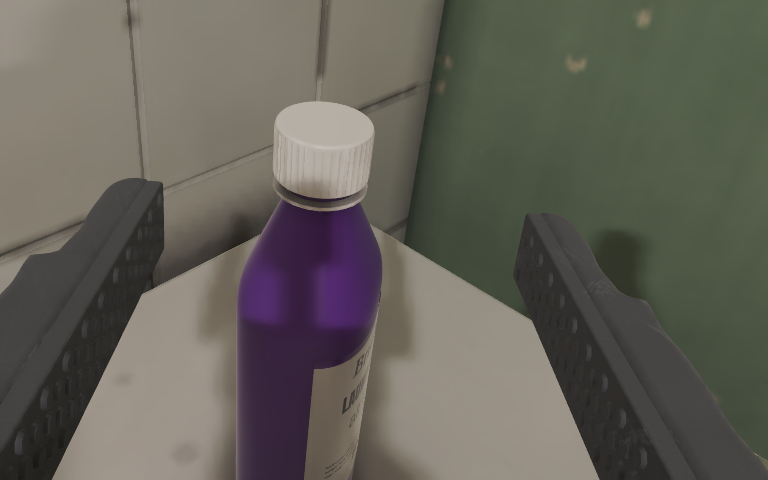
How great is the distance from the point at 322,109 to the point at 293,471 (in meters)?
0.15

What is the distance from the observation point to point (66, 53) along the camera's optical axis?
375 millimetres

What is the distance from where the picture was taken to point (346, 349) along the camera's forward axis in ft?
0.88

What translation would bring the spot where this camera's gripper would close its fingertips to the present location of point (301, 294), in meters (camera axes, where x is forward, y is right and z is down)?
(0.088, -0.020, 0.021)

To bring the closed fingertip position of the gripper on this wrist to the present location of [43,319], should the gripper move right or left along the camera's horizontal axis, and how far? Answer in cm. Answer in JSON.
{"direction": "left", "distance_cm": 4.1}

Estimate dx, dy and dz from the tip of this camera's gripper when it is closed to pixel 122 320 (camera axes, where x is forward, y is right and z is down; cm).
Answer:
(-3.6, -3.8, 1.7)

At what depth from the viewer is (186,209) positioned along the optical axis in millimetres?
494

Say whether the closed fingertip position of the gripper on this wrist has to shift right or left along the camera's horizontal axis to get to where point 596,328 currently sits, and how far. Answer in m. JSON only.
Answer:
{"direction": "right", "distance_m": 0.045}

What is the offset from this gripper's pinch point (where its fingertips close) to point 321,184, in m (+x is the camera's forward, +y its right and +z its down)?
(0.075, -0.012, -0.016)

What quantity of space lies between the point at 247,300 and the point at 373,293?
4.7 cm

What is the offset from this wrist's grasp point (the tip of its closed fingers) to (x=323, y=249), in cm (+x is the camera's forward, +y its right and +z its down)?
(8.7, -1.2, 0.6)

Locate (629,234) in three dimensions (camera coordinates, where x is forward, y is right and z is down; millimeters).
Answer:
(590, 198, -4)

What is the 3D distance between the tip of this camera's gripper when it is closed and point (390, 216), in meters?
0.55

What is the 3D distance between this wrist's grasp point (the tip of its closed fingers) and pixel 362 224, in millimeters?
106

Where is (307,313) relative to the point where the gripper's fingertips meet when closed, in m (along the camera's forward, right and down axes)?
(0.089, -0.018, 0.028)

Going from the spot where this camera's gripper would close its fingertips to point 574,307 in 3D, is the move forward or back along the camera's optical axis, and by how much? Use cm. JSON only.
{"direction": "back", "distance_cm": 3.6}

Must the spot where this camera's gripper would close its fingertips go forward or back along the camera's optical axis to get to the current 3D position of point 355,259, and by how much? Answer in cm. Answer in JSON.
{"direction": "forward", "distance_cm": 9.6}

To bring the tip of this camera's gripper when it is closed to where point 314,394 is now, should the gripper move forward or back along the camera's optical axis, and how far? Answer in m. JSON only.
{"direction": "forward", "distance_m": 0.107}

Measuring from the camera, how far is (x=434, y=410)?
416 millimetres
